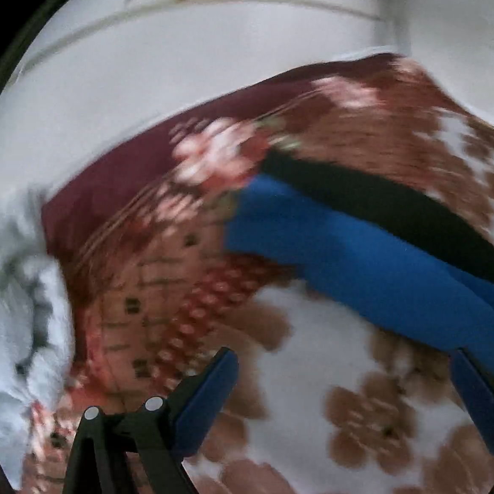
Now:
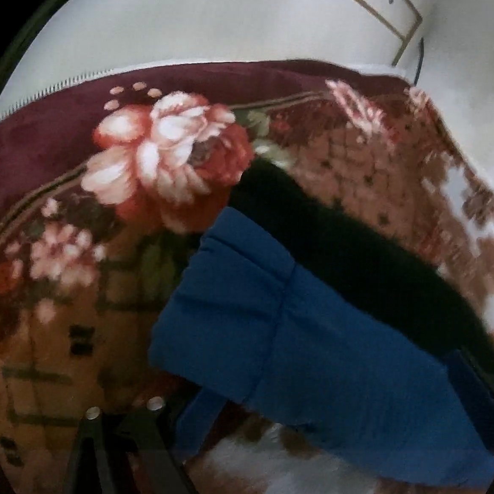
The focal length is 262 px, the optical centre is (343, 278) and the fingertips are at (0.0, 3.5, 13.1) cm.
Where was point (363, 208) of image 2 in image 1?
[356, 160]
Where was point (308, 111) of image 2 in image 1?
[306, 106]
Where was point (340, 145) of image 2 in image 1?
[335, 123]
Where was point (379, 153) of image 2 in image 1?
[372, 121]
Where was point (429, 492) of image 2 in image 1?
[430, 356]
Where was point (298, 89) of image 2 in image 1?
[293, 95]
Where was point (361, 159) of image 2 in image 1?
[354, 128]
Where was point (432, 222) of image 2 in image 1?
[425, 162]
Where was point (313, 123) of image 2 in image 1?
[312, 114]
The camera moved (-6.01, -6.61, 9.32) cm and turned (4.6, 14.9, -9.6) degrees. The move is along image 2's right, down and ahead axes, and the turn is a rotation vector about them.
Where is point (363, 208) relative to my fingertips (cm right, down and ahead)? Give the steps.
Same point in image 1: (356, 160)
Lens distortion: small
Corrected for the turn = (356, 160) rotated by (-4.6, -14.9, 9.6) degrees = (306, 181)
Disparity in x = 306 - 363 = -57 px
Pixels from centre = 306 - 343 = -37 px
Depth = (focal length × move right - pixels from centre × move ahead) / disparity = (262 × (-6.01) - (-37) × 9.32) / (-57) = (-1574.62 - (-344.84)) / (-57) = -1229.78 / (-57) = 21.6 cm
Right of the camera ≈ 1.7 cm
Down from the camera ≈ -6.0 cm
From the fingertips = (right, down, depth) - fingertips = (1.7, -6.0, 21.6) - (0.0, 3.5, 13.1) = (1.7, -9.5, 8.5) cm
Is that point where the fingertips would close? no
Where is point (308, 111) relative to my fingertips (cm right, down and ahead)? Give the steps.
Same point in image 1: (306, 106)
Lens distortion: too large to triangulate
Estimated depth ≈ 22.2 cm
Right of the camera ≈ -3.6 cm
Down from the camera ≈ -16.7 cm
From the fingertips = (right, down, depth) - fingertips = (-3.6, -16.7, 22.2) - (0.0, 3.5, 13.1) = (-3.6, -20.2, 9.1) cm
Is that point where the fingertips would close? no
